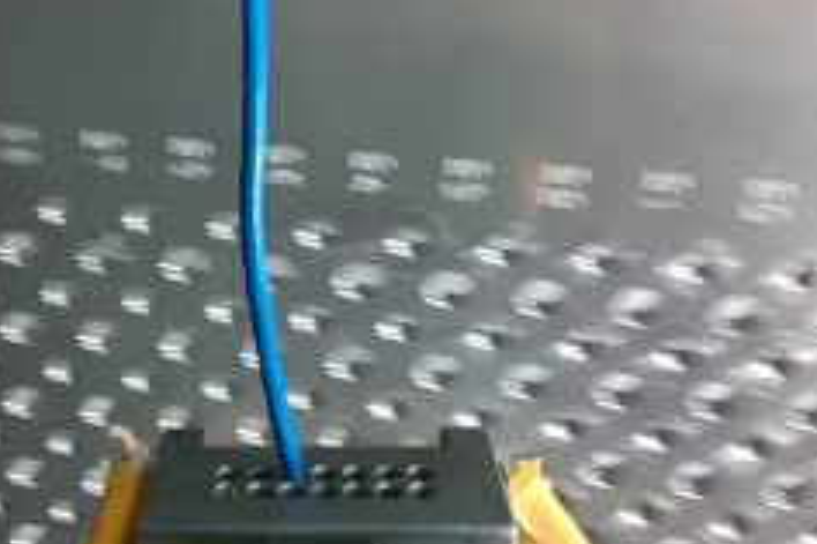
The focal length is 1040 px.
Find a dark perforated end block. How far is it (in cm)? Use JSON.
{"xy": [375, 535], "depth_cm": 11.3}
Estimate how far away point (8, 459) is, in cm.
26.5
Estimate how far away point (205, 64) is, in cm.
21.8
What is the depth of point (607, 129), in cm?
21.0
